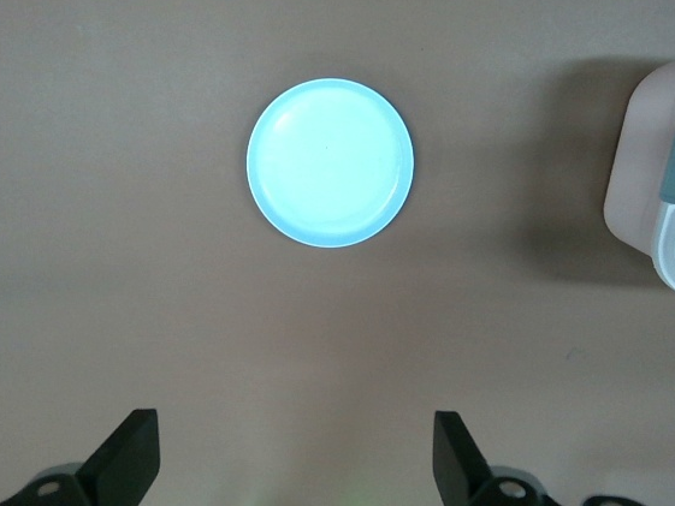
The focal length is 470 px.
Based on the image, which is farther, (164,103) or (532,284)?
(532,284)

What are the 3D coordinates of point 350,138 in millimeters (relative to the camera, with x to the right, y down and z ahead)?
(14, -128, 526)

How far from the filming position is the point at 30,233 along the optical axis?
0.560 m

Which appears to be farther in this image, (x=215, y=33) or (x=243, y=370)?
(x=243, y=370)

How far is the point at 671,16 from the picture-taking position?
0.499 m

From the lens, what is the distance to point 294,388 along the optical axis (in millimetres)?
622

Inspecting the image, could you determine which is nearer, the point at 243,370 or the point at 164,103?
the point at 164,103

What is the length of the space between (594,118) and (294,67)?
33.9 centimetres

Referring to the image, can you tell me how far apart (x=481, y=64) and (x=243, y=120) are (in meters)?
0.268

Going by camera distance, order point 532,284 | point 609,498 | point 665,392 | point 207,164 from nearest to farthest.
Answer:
point 609,498
point 207,164
point 532,284
point 665,392

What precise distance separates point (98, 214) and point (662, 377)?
29.61 inches

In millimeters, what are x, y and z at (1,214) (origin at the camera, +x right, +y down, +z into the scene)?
(-409, -47, 553)

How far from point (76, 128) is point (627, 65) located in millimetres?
615

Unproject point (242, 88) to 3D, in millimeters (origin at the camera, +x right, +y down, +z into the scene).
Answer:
(-105, -182, 515)

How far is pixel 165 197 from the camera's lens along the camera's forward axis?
0.549 m

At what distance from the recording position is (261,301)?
1.923 ft

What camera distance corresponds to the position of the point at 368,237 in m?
0.546

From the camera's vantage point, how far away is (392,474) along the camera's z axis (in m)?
0.662

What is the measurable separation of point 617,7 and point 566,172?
0.173 m

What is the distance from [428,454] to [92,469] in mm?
616

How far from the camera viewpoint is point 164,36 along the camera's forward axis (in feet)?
1.641

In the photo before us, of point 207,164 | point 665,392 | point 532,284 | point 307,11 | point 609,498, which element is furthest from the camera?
point 665,392

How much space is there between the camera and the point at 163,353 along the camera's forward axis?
606 millimetres
